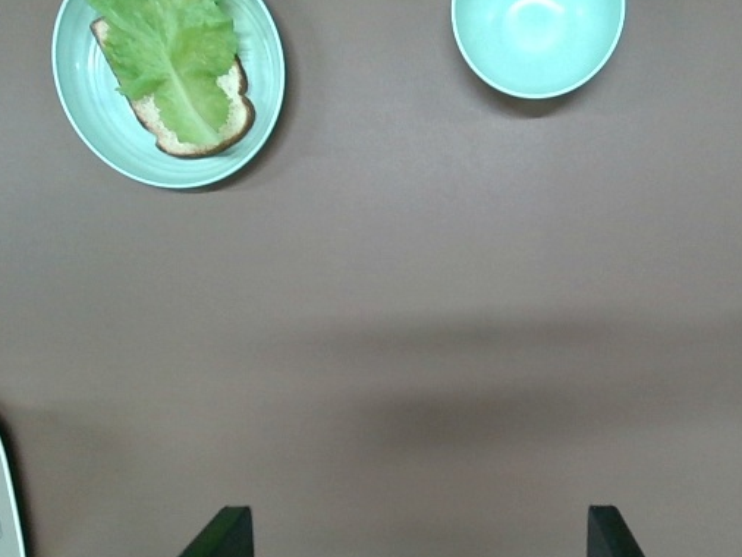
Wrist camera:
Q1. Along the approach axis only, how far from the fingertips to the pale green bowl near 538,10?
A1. 34.0 centimetres

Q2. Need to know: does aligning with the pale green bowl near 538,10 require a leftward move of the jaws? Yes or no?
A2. No

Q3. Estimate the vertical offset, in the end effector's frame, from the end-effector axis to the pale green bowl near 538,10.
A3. Up by 28.2 centimetres

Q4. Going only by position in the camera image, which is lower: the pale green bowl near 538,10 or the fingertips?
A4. The fingertips

